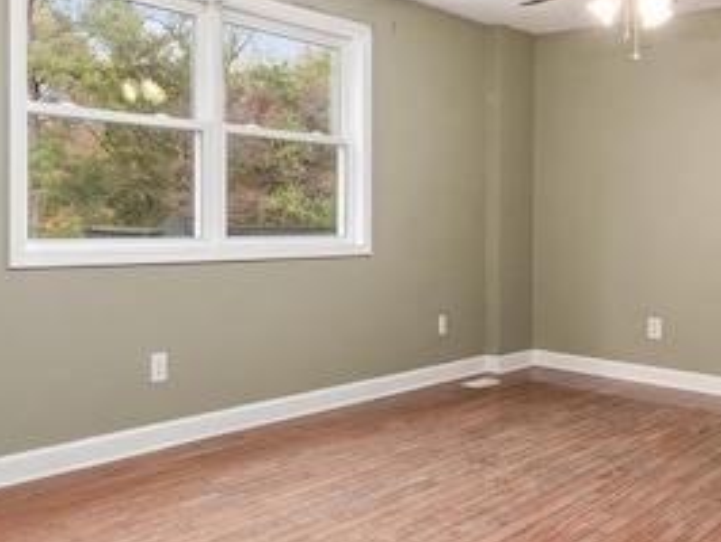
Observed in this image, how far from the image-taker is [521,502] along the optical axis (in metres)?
3.20

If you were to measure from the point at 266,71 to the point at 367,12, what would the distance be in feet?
2.74

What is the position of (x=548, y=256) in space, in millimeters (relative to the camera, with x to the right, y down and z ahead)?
(1416, -116, 6021)

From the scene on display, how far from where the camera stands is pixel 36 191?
11.6 feet

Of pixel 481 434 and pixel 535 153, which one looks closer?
pixel 481 434

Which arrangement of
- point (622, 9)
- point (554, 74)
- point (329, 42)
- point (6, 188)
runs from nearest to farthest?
point (6, 188) → point (622, 9) → point (329, 42) → point (554, 74)

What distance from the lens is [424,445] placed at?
13.1 ft

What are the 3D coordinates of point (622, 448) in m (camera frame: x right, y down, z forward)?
(1.28, 0.86, 3.94)

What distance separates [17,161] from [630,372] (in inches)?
164

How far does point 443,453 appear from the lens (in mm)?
3862

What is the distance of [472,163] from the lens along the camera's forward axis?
18.6 feet

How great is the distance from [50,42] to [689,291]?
163 inches

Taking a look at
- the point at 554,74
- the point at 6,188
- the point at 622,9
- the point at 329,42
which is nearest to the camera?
the point at 6,188

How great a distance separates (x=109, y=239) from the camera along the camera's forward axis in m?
3.80

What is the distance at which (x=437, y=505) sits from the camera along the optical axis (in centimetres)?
318

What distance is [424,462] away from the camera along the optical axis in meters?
3.74

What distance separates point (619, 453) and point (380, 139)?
2317 mm

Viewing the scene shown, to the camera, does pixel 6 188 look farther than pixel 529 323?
No

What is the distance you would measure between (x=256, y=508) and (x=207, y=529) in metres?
0.27

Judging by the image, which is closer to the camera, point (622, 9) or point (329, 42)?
point (622, 9)

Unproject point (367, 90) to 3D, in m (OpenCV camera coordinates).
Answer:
(0.05, -1.10, 4.88)

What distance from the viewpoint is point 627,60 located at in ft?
18.3

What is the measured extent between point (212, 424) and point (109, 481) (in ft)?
2.47
